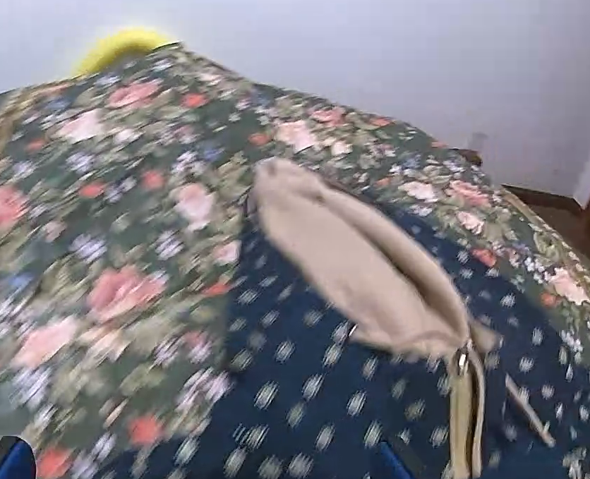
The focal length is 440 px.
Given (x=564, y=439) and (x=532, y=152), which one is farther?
(x=532, y=152)

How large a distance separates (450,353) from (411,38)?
53.31 inches

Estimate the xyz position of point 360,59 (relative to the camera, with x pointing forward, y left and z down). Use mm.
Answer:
(1341, -235, -595)

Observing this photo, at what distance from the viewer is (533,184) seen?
1.911 meters

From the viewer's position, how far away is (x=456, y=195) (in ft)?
1.640

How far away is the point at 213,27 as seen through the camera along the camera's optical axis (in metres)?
1.157

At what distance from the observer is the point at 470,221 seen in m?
0.452

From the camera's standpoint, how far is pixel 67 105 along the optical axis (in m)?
0.468

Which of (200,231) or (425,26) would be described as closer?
(200,231)

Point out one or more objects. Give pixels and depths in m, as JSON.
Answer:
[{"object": "navy hooded jacket", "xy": [341, 418], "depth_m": 0.233}, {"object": "dark floral bedspread", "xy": [87, 262], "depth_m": 0.343}]

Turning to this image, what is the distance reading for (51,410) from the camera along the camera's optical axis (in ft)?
0.745

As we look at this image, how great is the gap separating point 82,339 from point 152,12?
1.103m

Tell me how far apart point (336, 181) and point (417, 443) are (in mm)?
327

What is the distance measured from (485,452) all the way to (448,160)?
420mm

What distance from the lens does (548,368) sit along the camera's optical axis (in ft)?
0.917

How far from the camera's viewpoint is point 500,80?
1496mm

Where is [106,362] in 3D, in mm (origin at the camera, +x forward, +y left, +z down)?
(262, 126, 81)

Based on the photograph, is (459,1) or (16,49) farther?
(459,1)
